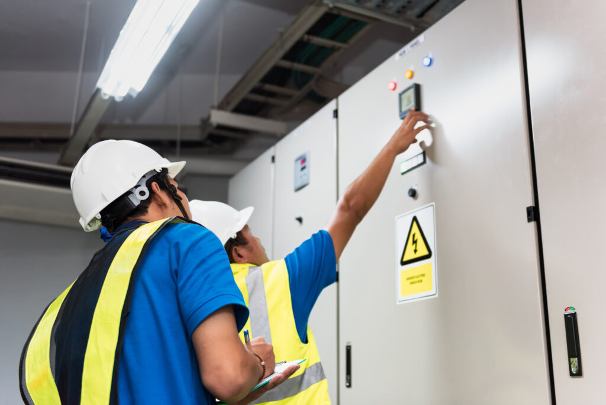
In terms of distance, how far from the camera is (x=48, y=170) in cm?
365

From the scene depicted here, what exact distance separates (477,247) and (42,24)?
2995mm

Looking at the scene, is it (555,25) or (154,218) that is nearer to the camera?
(154,218)

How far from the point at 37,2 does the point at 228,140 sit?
70.6 inches

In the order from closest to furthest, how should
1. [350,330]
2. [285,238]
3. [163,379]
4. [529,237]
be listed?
[163,379] < [529,237] < [350,330] < [285,238]

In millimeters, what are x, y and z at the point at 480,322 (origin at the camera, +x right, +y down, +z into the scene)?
(545, 367, 1703)

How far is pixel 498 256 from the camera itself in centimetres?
167

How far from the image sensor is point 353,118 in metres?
2.55

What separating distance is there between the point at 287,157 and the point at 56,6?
169cm

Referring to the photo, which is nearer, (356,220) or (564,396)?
(564,396)

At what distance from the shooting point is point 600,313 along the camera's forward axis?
4.44 ft

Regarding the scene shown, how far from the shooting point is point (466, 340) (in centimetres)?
175

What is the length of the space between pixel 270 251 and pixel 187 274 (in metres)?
2.21

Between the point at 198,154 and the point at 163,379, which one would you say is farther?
the point at 198,154

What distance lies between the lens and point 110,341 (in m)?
1.02

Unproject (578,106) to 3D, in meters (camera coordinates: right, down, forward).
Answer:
(0.74, -0.26, 1.49)

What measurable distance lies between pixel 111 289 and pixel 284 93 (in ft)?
10.1

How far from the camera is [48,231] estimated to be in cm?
420

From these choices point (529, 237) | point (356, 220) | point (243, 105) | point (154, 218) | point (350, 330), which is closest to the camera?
point (154, 218)

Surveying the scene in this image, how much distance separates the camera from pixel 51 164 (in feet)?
12.1

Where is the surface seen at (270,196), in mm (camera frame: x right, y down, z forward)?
(-196, -34, 3320)

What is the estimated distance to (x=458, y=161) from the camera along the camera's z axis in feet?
6.19

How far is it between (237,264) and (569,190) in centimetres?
103
